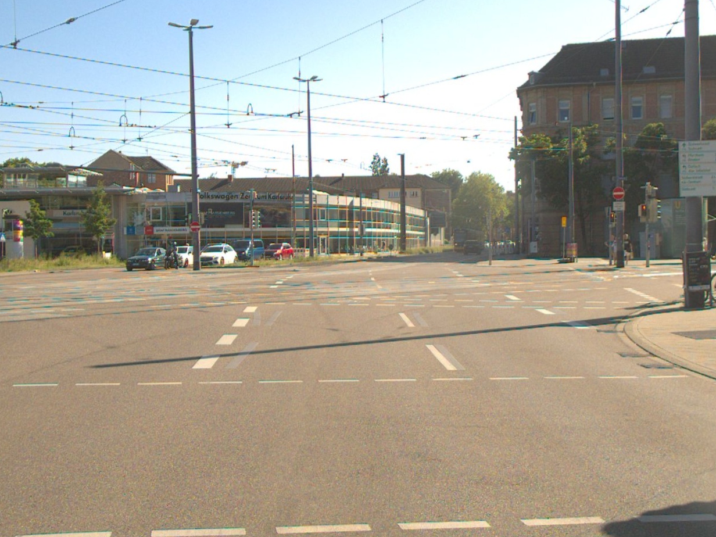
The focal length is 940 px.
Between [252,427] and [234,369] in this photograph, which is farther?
[234,369]

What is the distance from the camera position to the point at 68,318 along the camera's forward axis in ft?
63.3

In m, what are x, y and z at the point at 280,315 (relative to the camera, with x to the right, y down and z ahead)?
(-1.66, 0.97, 20.03)

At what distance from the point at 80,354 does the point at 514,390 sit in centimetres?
651

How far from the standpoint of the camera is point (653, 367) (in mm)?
12681

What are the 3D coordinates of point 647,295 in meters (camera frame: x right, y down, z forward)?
(8.16, 0.72, 26.77)

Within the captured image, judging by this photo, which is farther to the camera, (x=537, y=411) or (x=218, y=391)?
(x=218, y=391)

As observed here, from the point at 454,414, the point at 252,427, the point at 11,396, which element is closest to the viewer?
the point at 252,427

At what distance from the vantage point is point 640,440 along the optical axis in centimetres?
770

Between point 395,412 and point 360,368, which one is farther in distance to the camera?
point 360,368

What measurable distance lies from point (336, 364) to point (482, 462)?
590 centimetres

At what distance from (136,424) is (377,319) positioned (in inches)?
442

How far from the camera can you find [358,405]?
9.32 m

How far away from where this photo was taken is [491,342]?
50.8ft

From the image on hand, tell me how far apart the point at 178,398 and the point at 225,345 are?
5156 millimetres

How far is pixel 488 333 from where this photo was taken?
1681 centimetres

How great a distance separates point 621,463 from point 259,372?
5779mm

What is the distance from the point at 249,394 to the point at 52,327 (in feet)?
28.1

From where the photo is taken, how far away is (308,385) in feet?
35.1

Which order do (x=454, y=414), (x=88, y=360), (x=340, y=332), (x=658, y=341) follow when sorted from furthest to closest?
(x=340, y=332)
(x=658, y=341)
(x=88, y=360)
(x=454, y=414)

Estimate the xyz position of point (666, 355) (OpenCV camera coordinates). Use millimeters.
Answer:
(4507, 1215, 13874)

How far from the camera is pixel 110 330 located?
16912 mm

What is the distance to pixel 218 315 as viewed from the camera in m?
19.9
